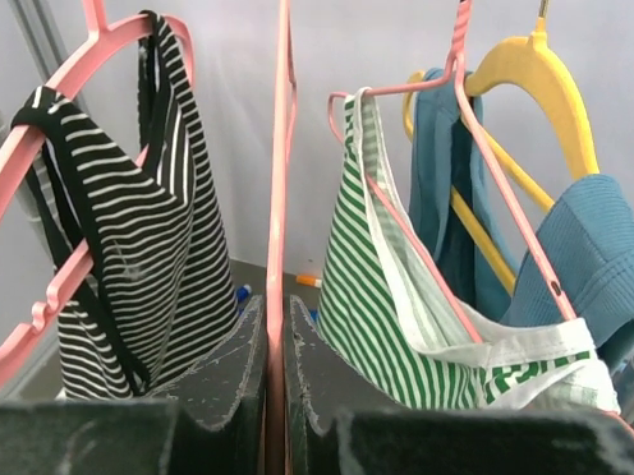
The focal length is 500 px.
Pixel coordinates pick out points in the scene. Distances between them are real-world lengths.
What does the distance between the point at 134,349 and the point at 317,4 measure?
36.2cm

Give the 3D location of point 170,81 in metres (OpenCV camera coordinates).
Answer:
(-0.115, -0.123, 0.389)

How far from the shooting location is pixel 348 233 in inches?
15.19

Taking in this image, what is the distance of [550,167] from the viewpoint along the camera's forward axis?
0.524m

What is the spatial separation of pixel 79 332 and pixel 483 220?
28.4cm

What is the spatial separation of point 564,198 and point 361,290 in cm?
19.0

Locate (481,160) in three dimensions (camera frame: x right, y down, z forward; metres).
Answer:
(0.106, -0.050, 0.331)

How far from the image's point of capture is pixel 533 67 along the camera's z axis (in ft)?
0.771

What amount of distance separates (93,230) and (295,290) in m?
0.482

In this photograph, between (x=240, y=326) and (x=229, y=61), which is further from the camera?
(x=229, y=61)

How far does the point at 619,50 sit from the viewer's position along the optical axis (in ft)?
1.428

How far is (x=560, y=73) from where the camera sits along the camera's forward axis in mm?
217

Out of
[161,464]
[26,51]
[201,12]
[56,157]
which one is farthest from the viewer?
[26,51]

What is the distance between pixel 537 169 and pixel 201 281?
0.361 meters

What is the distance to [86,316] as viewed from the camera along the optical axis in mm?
307

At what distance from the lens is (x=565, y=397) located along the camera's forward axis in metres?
0.190

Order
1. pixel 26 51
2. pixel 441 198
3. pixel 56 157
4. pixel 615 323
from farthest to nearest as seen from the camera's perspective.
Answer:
pixel 26 51 → pixel 441 198 → pixel 56 157 → pixel 615 323

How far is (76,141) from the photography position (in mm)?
258

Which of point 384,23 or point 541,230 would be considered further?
point 384,23

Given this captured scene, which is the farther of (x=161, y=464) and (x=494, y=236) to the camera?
(x=494, y=236)

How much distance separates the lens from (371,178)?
1.218 ft

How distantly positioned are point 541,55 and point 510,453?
0.234 metres

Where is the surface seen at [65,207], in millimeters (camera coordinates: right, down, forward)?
(-147, -18, 284)
